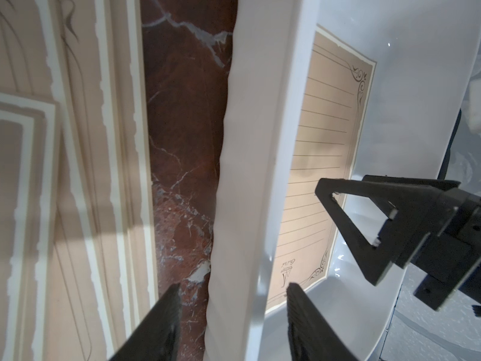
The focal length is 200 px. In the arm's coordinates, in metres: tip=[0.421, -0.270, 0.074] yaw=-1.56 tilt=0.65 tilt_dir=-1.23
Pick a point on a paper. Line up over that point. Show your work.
Paper: at (340, 73)
Where the gripper would land: (234, 293)
Offset right in the picture ≈ 0.155 m
Offset up in the picture ≈ 0.112 m
Picture right, in the arm's axes = (cos(yaw), sin(yaw)) = (cos(-1.56), sin(-1.56)) = (0.011, -1.000)
Picture up, in the arm's axes = (-sin(yaw), cos(yaw)) = (1.000, 0.011)
Move = offset right · picture right + offset up · picture up = 0.155 · (0.011, -1.000) + 0.112 · (1.000, 0.011) = (0.114, -0.154) m
Target = tip + move = (0.421, -0.270) + (0.114, -0.154) = (0.535, -0.424) m
Length of the move = √(0.114² + (-0.154)²) = 0.192 m
Lined up before moving (within 0.02 m)? 0.192 ≥ 0.02, so no
